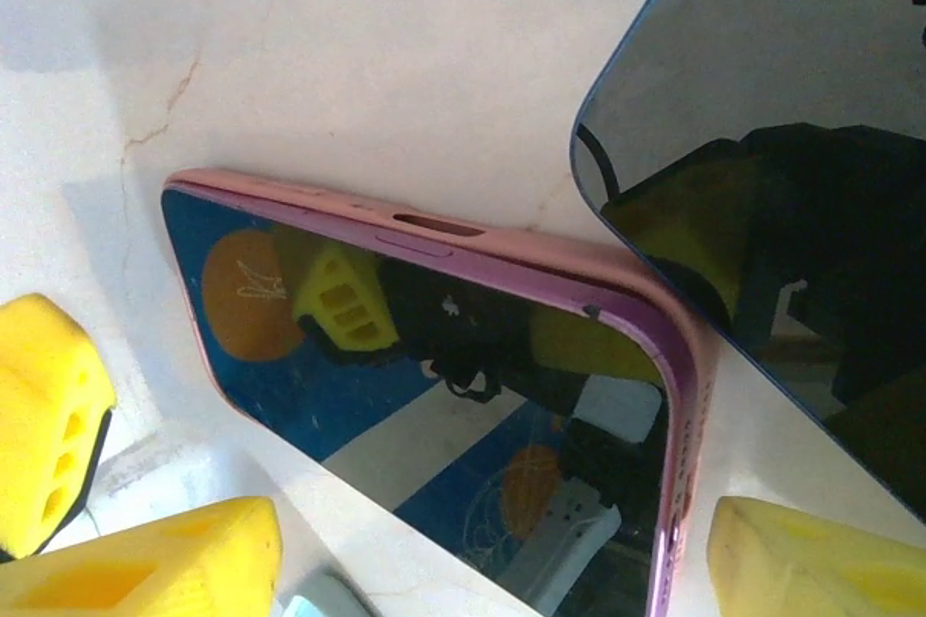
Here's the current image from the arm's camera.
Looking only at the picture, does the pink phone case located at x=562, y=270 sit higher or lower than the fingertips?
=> Higher.
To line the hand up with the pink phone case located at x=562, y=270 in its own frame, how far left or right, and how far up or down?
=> 1.0 centimeters right, then 3.7 centimeters up.
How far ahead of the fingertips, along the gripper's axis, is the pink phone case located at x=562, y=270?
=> 1.7 centimeters.
